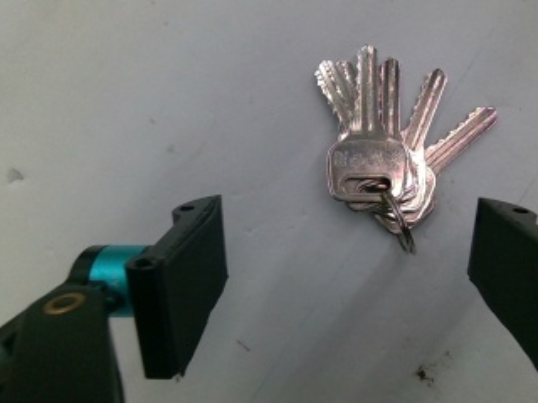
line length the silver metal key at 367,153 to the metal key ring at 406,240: 0.03 m.
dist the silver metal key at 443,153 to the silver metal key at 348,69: 0.04 m.
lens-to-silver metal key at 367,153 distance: 0.12 m.
